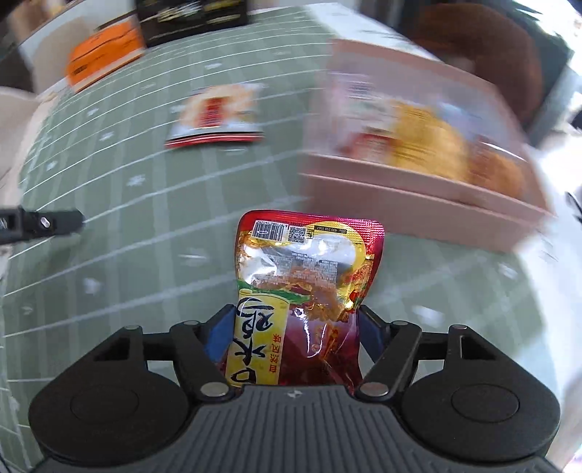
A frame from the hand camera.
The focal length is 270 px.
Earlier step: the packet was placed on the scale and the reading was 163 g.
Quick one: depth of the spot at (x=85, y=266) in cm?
19.3 cm
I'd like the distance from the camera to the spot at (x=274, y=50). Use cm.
34.5 cm
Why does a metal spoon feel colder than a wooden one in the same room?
Metal conducts heat away from your hand faster than wood does.
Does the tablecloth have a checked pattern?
Yes, it does.
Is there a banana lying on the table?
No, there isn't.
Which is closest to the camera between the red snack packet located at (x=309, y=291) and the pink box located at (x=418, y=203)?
The red snack packet
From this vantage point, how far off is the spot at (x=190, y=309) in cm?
18.2 cm
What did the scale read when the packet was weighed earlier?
163 g
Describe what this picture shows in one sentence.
A black gripper is at a shiny red and yellow snack packet over a table with a green checked cloth, with an open box of packets and a few other items behind it.
